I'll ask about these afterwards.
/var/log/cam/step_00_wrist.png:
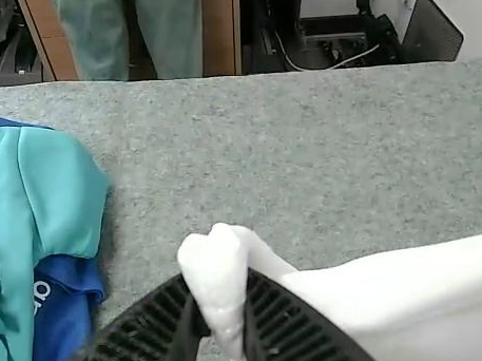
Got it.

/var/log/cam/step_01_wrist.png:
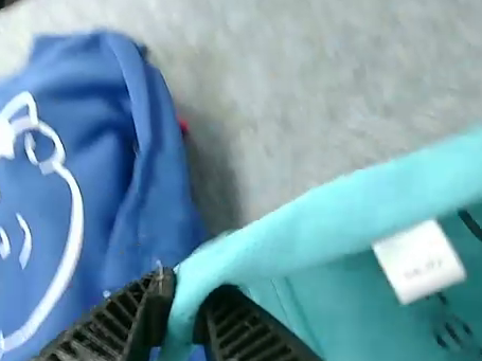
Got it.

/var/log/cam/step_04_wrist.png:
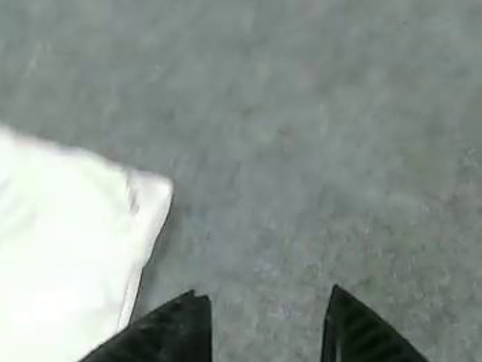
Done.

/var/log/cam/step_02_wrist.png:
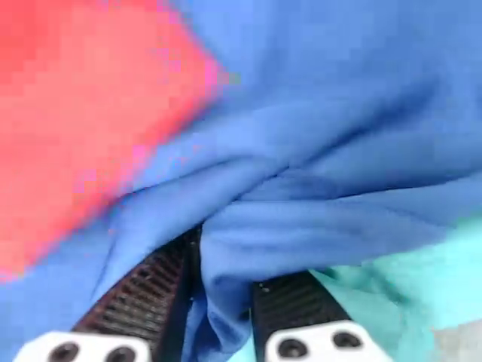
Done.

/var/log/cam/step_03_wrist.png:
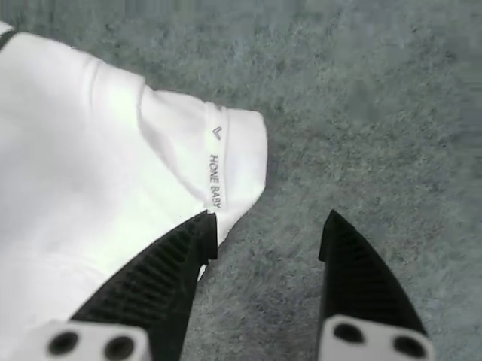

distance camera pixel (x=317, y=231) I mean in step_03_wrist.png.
approximately 19.9cm

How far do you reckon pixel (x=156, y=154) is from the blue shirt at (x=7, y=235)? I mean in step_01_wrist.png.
approximately 7.9cm

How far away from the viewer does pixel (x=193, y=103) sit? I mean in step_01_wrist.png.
approximately 27.5cm

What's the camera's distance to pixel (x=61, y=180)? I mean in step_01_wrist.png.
approximately 21.5cm

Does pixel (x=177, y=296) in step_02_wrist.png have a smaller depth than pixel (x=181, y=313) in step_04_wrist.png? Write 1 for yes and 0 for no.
1

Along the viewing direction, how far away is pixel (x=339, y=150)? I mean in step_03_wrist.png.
approximately 18.7cm

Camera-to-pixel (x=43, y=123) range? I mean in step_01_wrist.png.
approximately 23.1cm

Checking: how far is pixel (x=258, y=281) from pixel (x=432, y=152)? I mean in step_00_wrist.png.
approximately 42.7cm

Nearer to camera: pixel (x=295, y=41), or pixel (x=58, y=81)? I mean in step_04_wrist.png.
pixel (x=58, y=81)

